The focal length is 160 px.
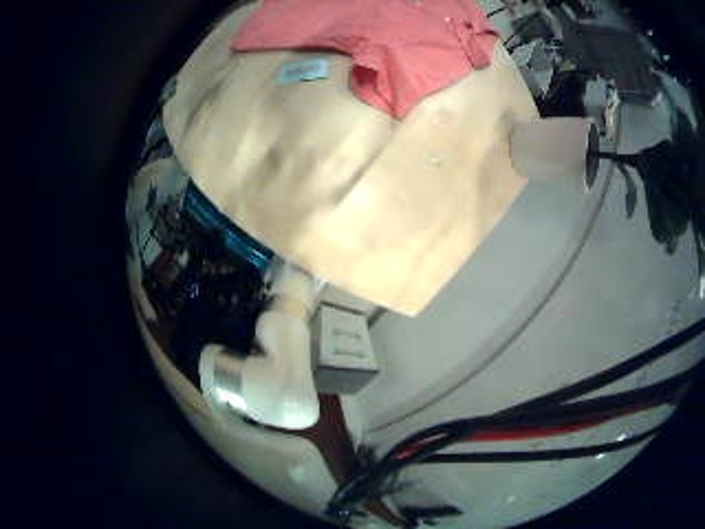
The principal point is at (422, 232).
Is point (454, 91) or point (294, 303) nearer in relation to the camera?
point (294, 303)

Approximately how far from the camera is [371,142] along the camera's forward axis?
265mm

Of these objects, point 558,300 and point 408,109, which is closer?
point 408,109

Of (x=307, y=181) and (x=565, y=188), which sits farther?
(x=565, y=188)

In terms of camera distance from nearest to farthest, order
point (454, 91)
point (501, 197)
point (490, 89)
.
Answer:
point (454, 91) → point (490, 89) → point (501, 197)

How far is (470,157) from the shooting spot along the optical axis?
1.171ft

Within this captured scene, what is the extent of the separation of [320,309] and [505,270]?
1.236 meters

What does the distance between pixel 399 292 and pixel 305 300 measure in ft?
0.766

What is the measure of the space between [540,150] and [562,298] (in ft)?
2.048

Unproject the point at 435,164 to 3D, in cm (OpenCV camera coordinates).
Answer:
(2.5, -14.3, 32.9)

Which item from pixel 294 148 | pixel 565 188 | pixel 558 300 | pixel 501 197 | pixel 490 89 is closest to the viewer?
pixel 294 148

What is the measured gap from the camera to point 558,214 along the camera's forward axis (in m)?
0.728

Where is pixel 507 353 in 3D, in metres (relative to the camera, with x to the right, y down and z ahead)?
(0.375, 0.536, 0.577)

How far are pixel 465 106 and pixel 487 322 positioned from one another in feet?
2.831

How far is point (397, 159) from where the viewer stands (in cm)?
29.6

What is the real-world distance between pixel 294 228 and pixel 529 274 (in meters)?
0.905

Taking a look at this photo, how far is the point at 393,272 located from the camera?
38.8cm

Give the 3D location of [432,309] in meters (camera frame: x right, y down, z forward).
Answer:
(0.059, 0.470, 0.955)

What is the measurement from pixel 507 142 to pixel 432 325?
962 millimetres

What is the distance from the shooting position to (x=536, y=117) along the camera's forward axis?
394mm

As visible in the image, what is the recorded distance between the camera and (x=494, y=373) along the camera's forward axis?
56.0 centimetres

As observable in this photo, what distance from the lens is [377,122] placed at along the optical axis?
10.03 inches

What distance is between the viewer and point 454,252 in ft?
1.466
